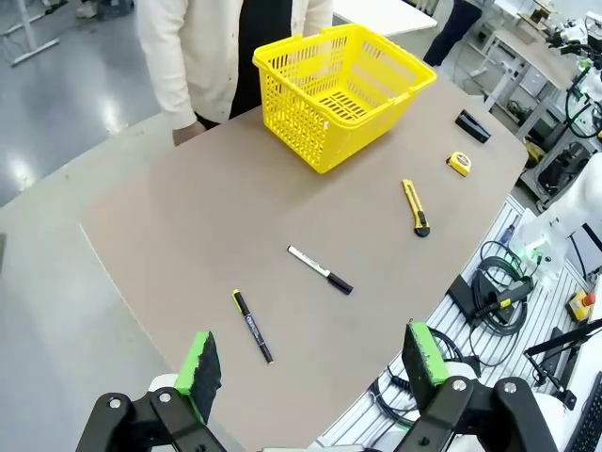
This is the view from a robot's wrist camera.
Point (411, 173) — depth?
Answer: About 77.3 centimetres.
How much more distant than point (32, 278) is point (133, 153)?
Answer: About 45.6 centimetres.
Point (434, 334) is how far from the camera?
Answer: About 71.4 centimetres.
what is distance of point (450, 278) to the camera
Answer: About 65.2 centimetres.
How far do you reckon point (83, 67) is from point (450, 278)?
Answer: About 276.9 centimetres.
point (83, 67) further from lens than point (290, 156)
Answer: Yes.
